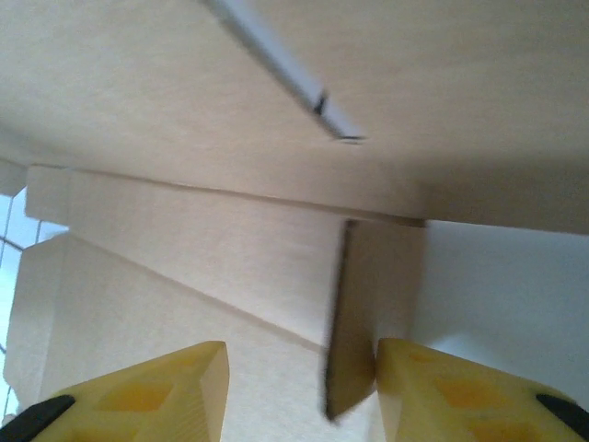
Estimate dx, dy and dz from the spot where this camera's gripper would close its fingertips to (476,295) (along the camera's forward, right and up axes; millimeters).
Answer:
(12, 51, 14)

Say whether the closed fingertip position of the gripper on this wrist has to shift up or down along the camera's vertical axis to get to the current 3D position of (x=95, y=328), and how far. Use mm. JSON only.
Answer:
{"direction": "down", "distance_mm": 35}

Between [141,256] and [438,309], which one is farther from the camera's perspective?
[141,256]

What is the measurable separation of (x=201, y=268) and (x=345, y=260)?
12.1cm

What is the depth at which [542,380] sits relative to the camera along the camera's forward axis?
93mm

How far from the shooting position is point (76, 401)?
63 mm

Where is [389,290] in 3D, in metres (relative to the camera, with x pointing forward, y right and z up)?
(0.097, 0.025, -0.018)

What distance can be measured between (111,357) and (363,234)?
0.688 ft

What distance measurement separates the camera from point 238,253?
6.60 inches

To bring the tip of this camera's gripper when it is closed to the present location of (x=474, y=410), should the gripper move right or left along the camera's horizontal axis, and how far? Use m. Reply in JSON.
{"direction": "right", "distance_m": 0.027}

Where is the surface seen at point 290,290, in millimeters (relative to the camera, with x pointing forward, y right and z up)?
(146, -2, -26)

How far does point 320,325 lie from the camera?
136 millimetres

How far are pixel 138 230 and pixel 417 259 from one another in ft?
0.580

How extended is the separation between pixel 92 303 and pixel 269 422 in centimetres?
16.9

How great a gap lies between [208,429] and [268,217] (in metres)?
0.095

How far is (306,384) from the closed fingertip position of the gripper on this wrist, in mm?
49

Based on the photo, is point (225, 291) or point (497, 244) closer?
point (497, 244)

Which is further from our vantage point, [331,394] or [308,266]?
[308,266]

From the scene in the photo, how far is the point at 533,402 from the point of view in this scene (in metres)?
0.060

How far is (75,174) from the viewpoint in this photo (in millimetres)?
292

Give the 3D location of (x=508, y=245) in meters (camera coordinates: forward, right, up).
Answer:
(0.101, 0.060, -0.006)

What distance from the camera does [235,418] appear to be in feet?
0.509

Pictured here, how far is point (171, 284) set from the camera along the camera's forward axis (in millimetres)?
197

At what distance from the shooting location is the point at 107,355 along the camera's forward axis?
0.229 m

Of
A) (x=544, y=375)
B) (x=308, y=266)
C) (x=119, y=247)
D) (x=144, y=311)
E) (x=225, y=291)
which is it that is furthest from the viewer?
(x=119, y=247)

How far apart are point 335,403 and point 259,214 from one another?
96 millimetres

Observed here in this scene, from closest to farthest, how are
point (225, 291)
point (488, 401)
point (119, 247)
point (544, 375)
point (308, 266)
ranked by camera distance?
point (488, 401) → point (544, 375) → point (308, 266) → point (225, 291) → point (119, 247)
